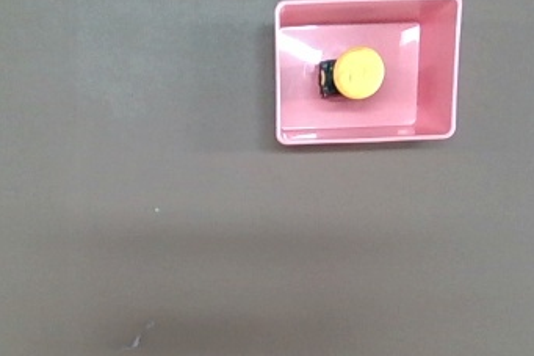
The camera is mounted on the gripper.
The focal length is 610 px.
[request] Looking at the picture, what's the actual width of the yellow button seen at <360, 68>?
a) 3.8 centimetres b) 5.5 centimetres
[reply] a) 3.8 centimetres
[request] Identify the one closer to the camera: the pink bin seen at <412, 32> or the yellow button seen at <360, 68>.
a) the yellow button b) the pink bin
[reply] a) the yellow button
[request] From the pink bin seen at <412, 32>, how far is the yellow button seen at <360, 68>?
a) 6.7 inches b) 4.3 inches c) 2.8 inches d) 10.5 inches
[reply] b) 4.3 inches
